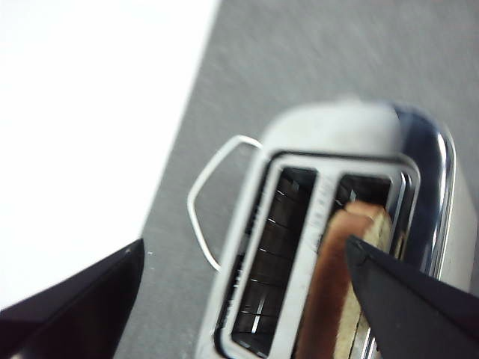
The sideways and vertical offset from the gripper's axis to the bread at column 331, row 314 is 45 mm right and 56 mm down.
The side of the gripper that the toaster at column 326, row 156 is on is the right.
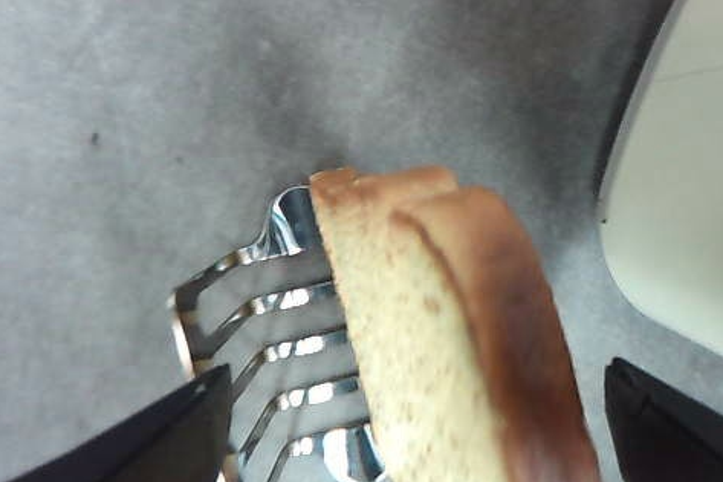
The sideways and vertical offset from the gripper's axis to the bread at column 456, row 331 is 7 mm right and 10 mm up.
